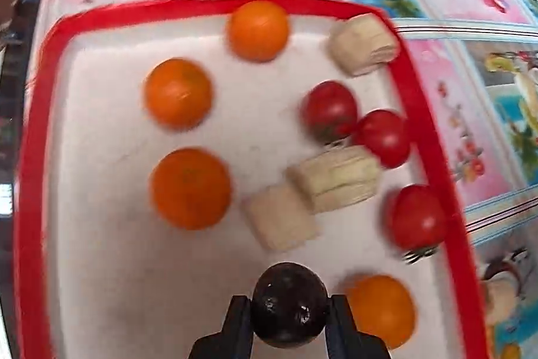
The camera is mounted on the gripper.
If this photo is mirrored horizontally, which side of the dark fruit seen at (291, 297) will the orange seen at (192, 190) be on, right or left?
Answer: Right
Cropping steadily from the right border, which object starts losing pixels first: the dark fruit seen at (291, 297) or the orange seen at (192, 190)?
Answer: The dark fruit
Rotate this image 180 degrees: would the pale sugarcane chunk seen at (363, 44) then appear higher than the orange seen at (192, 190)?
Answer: No
